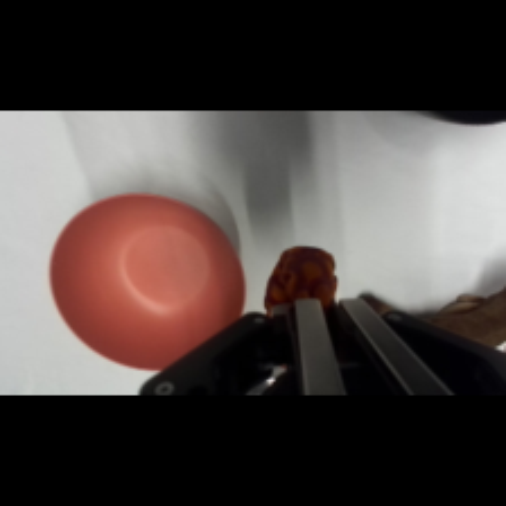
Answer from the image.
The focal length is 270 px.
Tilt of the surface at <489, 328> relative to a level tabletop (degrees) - 34 degrees
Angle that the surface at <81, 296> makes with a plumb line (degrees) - 22 degrees
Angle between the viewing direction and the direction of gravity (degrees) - 17 degrees
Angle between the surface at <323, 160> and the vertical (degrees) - 90 degrees
